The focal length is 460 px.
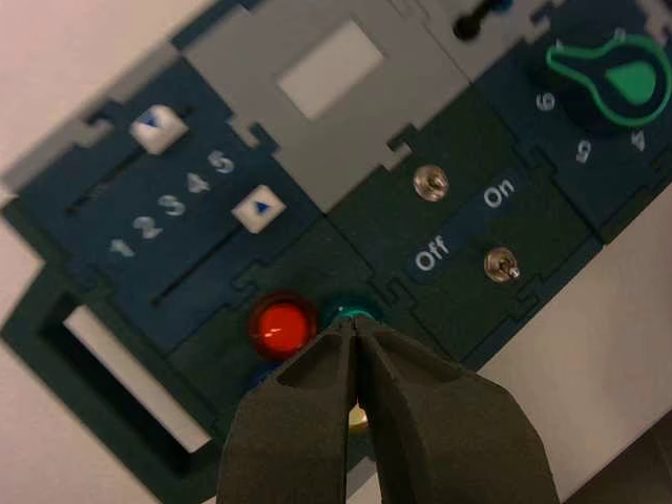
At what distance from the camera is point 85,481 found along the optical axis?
0.23 metres

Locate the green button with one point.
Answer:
(348, 311)

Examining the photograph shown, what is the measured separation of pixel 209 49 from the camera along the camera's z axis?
0.21 meters

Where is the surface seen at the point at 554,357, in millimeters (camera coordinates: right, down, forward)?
(150, 73, 315)

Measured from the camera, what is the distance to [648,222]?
327 millimetres

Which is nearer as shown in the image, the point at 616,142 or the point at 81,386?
the point at 81,386

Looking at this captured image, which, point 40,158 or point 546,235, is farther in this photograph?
point 546,235

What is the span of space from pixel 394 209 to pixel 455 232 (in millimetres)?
33

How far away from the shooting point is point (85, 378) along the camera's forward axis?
0.667ft

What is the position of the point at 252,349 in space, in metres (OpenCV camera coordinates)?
(-0.039, 0.045, 0.211)

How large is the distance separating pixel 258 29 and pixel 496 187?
0.450 ft

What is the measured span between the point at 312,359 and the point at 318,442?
0.097ft

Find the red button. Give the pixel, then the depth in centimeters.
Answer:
(281, 327), 20.4 centimeters

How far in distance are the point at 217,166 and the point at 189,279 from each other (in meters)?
0.05

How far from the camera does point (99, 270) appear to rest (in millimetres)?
202

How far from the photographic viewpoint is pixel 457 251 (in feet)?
0.74

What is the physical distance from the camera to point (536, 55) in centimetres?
23.1

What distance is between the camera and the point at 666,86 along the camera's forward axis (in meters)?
0.22
